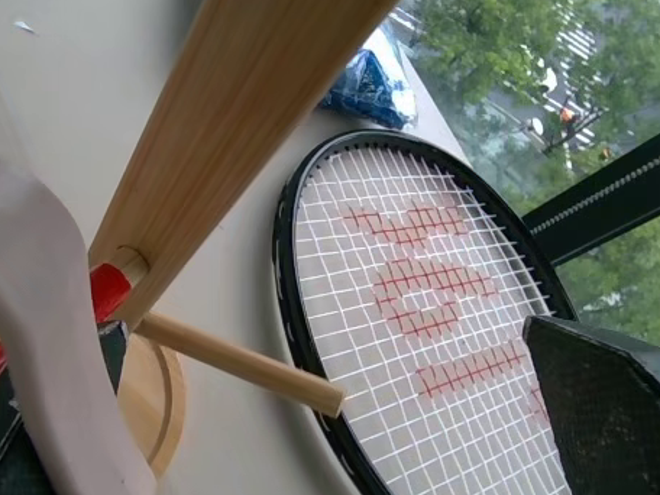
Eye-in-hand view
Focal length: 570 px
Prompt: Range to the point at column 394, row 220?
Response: That's 39.5 centimeters.

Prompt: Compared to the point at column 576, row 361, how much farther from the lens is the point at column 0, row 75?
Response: Just about 20.6 centimeters.

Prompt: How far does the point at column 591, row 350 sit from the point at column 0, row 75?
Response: Close to 32.2 centimeters.

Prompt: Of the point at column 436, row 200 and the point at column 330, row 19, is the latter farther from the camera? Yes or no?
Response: No.

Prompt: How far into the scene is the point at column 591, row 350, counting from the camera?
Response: Looks like 8.7 centimeters.

